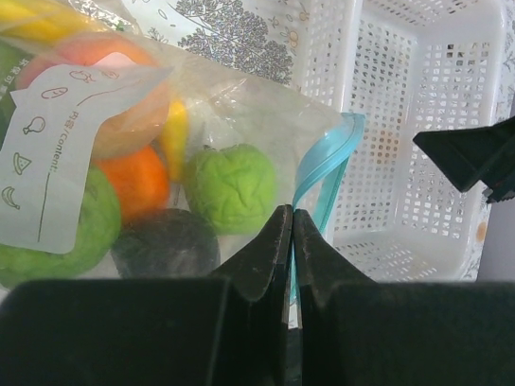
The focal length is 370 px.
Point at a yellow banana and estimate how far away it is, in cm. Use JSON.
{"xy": [173, 153], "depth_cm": 25.7}
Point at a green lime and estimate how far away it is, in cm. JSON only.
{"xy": [99, 223], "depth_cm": 19.9}
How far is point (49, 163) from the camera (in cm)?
16.3
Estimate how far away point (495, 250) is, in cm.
76.4
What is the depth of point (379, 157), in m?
0.487
